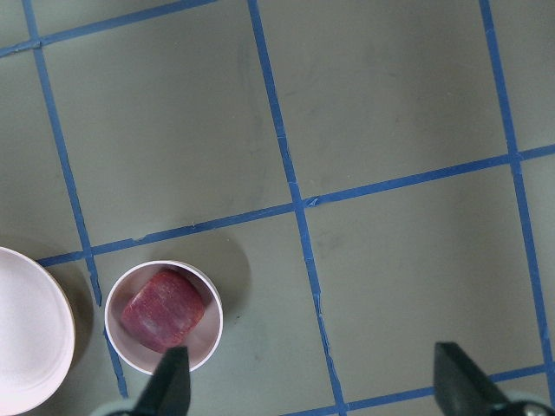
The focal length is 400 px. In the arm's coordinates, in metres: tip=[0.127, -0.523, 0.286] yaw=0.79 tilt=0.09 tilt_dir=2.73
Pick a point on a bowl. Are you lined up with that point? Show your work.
Bowl: pixel (201, 341)
Going straight down, the gripper lands at: (301, 257)
Error right in the image ~ -0.108 m
Error up in the image ~ -0.084 m
Image right, in the arm's axes = (cos(yaw), sin(yaw)) = (cos(0.79), sin(0.79)) = (0.704, 0.710)
Image up, in the arm's axes = (-sin(yaw), cos(yaw)) = (-0.710, 0.704)
Move = error right * image right + error up * image up = -0.108 * (0.704, 0.710) + (-0.084) * (-0.710, 0.704) = (-0.016, -0.136) m
New position = tip + move = (0.127, -0.523) + (-0.016, -0.136) = (0.111, -0.659) m
Distance to move = sqrt((-0.016)**2 + (-0.136)**2) = 0.137 m
Lined up (within 0.02 m)? 0.137 >= 0.02, so no
